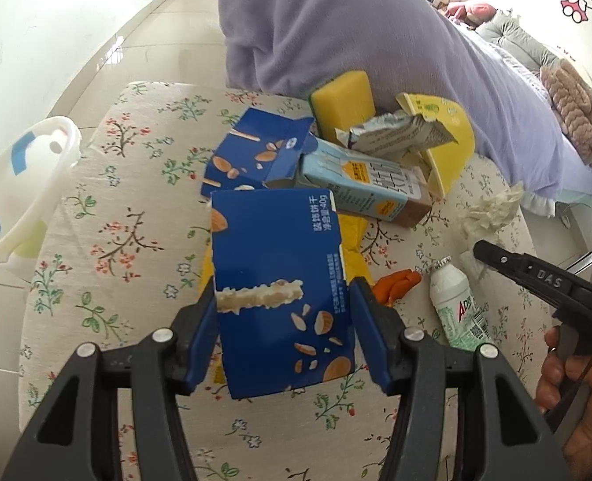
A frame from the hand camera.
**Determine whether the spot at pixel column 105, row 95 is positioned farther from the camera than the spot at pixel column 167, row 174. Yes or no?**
yes

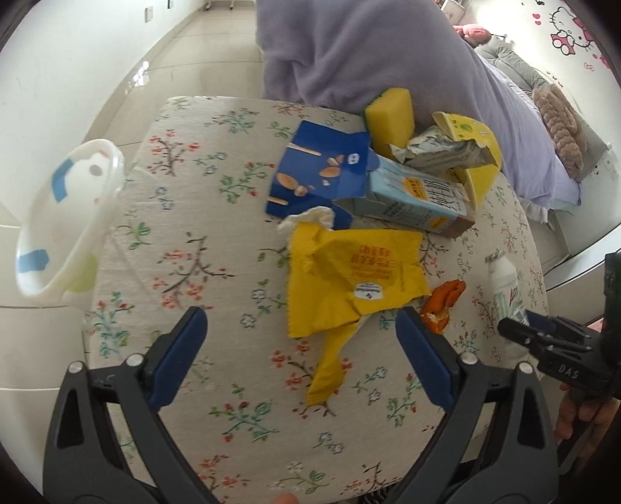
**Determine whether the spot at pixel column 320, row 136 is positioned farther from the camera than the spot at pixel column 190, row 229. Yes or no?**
yes

